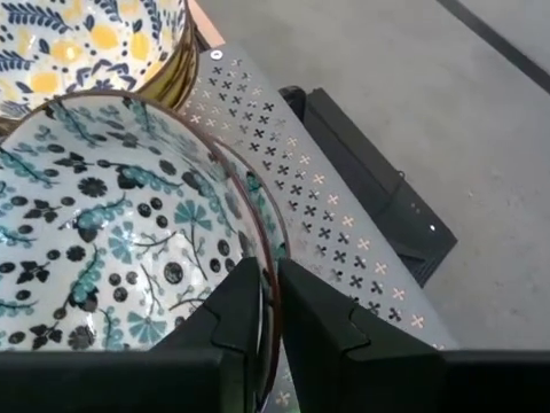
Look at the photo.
Operator question: is the top blue-and-white bowl near (92, 252) on the right of the gripper?
Nope.

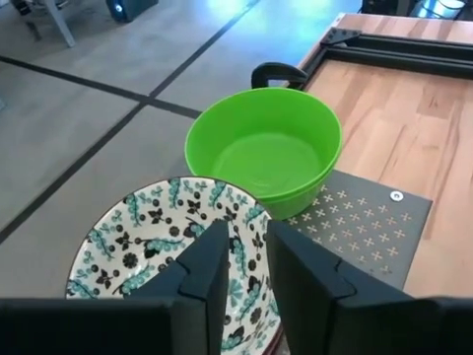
Operator question: is the blue-and-white bowl near (160, 257) on the right of the gripper?
Nope.

